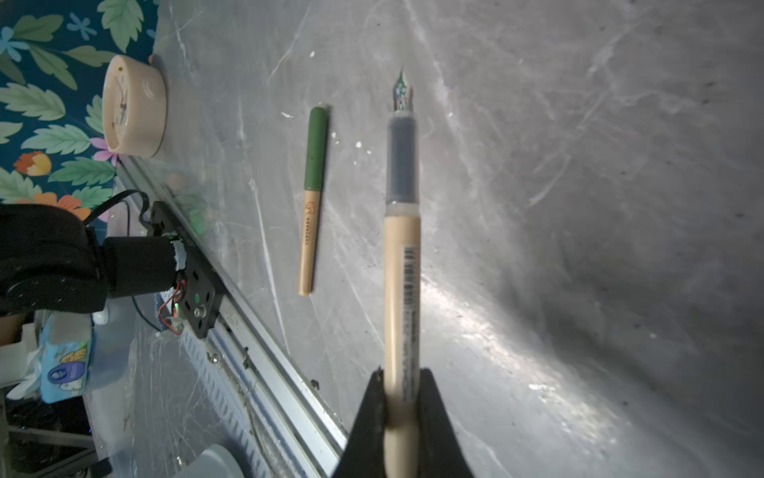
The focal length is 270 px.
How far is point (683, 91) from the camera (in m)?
0.107
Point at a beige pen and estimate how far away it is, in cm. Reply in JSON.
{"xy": [404, 326], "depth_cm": 7.7}
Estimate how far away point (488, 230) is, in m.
0.147
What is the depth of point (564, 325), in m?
0.129
